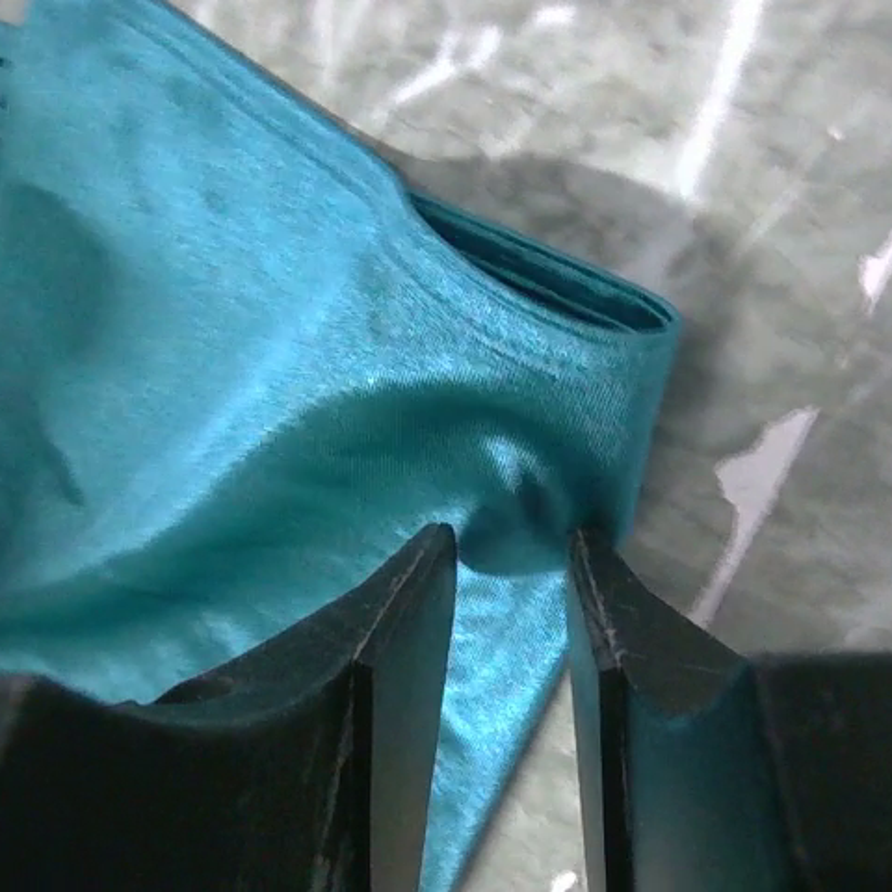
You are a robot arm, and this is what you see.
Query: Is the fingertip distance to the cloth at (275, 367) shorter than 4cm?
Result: nope
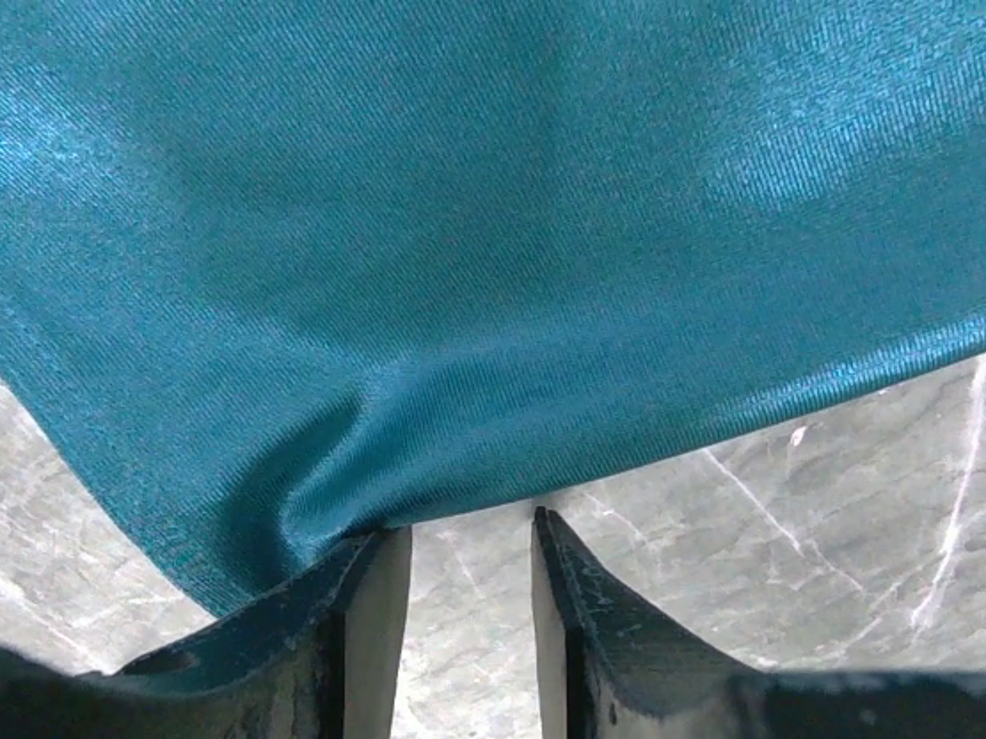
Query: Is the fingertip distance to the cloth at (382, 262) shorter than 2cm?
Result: nope
